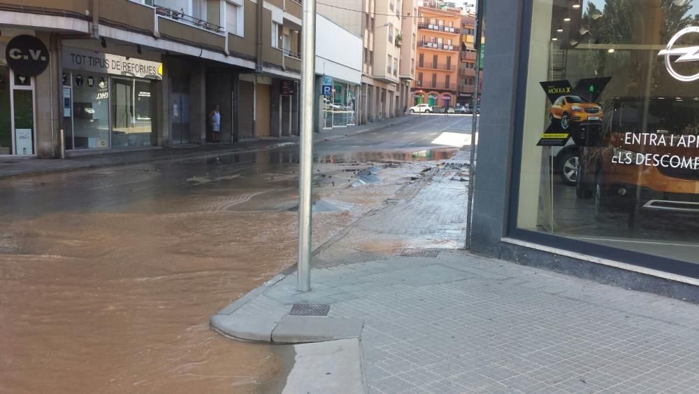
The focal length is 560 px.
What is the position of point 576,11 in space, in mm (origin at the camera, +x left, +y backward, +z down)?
(-2617, -6496, -2137)

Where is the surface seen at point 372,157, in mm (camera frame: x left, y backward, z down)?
(-907, -22469, -1590)

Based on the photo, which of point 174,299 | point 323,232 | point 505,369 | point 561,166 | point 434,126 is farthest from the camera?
point 434,126

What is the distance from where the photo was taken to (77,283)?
595 cm

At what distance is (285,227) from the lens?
9039 millimetres

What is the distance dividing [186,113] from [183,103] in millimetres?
546

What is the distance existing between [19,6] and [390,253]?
13921mm

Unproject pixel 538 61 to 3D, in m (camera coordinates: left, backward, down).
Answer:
(-2.22, -6.61, -1.59)

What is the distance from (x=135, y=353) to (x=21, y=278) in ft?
8.45

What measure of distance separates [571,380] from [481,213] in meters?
3.50

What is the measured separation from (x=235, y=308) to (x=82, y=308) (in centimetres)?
146

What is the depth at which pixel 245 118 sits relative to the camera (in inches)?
1282

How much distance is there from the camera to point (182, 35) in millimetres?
21859

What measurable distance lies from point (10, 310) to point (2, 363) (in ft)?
3.89

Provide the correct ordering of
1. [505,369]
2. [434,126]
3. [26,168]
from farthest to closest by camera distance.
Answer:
[434,126]
[26,168]
[505,369]

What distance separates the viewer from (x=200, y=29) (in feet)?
75.9

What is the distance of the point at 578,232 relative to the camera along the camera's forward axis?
639cm

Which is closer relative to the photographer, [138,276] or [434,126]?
[138,276]

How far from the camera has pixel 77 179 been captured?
46.4ft

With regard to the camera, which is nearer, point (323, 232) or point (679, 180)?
point (679, 180)

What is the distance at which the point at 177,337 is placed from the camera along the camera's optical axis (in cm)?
465

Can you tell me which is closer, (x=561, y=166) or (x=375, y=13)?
(x=561, y=166)

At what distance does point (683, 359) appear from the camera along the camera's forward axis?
3977 mm
